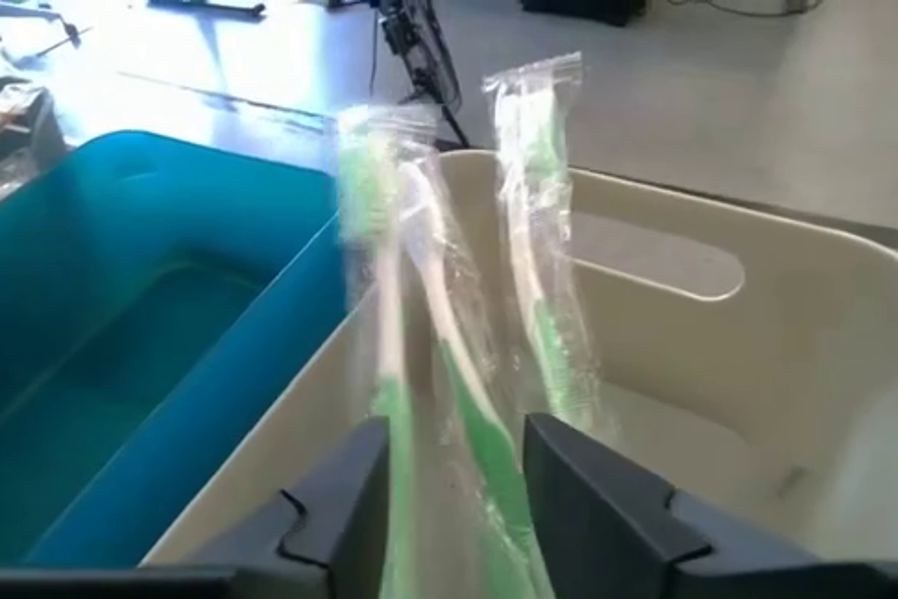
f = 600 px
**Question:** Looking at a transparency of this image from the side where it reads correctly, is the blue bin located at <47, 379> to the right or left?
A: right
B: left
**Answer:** B: left

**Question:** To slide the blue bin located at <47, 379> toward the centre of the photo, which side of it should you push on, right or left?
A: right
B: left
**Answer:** B: left

